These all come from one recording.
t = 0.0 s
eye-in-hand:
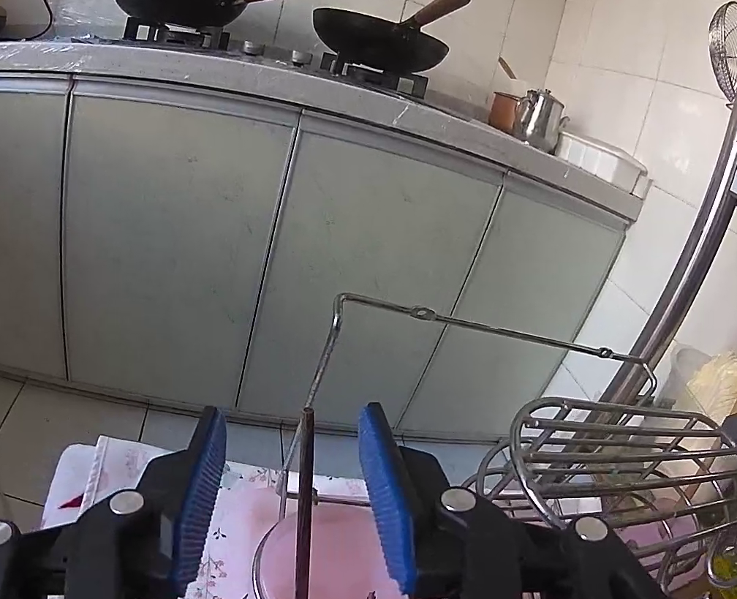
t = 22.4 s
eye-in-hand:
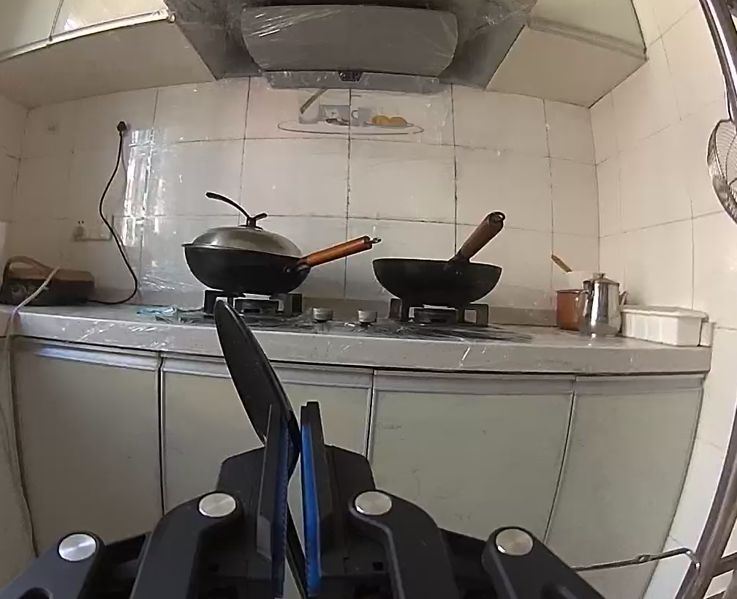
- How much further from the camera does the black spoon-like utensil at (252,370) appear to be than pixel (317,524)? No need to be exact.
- 43 millimetres.
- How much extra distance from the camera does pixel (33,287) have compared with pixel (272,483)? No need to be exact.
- 826 millimetres.
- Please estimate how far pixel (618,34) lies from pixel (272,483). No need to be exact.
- 1357 millimetres.
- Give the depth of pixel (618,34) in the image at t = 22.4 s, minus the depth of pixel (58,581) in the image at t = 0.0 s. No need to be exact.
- 884 millimetres.
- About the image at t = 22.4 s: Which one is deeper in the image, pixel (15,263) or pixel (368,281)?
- Pixel (368,281).
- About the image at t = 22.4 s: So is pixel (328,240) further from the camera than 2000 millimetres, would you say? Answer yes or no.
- No.
